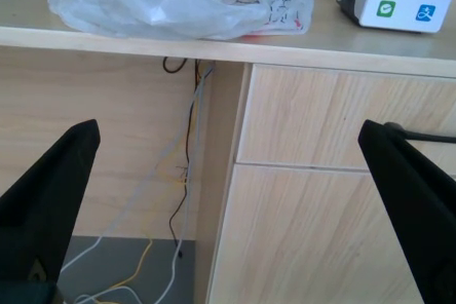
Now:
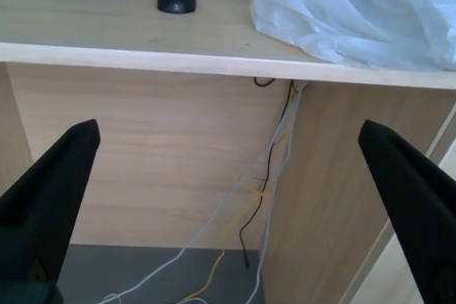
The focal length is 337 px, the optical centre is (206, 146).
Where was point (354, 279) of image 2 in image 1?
[210, 262]
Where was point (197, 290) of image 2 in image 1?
[125, 278]
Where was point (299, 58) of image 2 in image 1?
[54, 26]
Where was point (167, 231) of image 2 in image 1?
[100, 220]
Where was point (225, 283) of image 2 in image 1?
[153, 273]
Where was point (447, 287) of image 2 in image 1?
on the gripper
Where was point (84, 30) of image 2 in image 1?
out of view
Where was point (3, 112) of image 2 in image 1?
out of view
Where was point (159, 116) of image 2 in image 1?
[72, 102]
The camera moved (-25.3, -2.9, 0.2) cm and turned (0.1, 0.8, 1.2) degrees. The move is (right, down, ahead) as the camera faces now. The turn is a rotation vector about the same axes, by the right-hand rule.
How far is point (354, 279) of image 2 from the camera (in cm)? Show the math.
Same point in image 1: (210, 262)
Lens distortion: small
With the camera's turn undone = (210, 262) rotated by (-0.1, -0.8, -1.2) degrees = (208, 263)
Disparity in x = 208 - 354 = -146 px
Pixels from centre = 208 - 206 = 2 px
Depth = (focal length · move right - pixels from centre · move ahead) / disparity = (337 · (-25.3) - 2 · 0.2) / (-146) = (-8526.1 - 0.4) / (-146) = -8526.5 / (-146) = 58.4 cm
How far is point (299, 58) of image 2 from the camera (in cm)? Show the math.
Same point in image 1: (54, 26)
Lens distortion: small
With the camera's turn undone = (54, 26) rotated by (-0.1, -0.8, -1.2) degrees = (46, 29)
Disparity in x = 46 - 299 = -253 px
Pixels from centre = 46 - 206 = -160 px
Depth = (focal length · move right - pixels from centre · move ahead) / disparity = (337 · (-25.3) - (-160) · 0.2) / (-253) = (-8526.1 - (-32)) / (-253) = -8494.1 / (-253) = 33.6 cm
